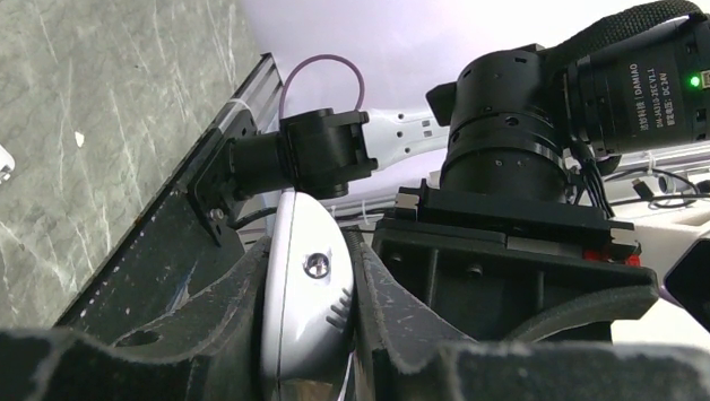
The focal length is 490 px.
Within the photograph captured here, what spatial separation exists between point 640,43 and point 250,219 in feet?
1.13

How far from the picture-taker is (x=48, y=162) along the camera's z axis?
286mm

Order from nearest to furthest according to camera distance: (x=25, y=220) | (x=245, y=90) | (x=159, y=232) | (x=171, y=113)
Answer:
(x=25, y=220) → (x=159, y=232) → (x=171, y=113) → (x=245, y=90)

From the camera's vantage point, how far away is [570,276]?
0.574 feet

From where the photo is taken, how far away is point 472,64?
0.27m

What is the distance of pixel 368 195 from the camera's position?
2.780ft

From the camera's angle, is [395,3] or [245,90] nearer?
[245,90]

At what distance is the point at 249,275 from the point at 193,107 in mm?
411

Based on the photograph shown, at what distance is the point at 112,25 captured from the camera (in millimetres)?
372

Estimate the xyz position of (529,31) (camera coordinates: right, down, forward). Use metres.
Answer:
(0.255, -0.248, 0.714)

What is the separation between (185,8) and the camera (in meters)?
0.50

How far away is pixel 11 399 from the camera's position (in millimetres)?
32

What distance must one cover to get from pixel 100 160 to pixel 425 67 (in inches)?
20.93

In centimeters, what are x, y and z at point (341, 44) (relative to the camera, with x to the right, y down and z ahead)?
(-2.0, -23.5, 73.0)

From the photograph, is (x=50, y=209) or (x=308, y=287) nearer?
(x=308, y=287)

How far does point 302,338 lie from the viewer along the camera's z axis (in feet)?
0.31

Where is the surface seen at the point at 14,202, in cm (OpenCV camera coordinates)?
(-18.6, 0.1, 25.8)

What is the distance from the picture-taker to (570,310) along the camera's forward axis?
0.17 m

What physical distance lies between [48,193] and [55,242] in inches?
1.15

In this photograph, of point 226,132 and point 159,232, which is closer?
point 159,232

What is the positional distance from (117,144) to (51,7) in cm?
9.9

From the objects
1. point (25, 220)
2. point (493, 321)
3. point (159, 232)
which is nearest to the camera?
point (493, 321)

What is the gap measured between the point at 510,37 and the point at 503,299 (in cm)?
62.9
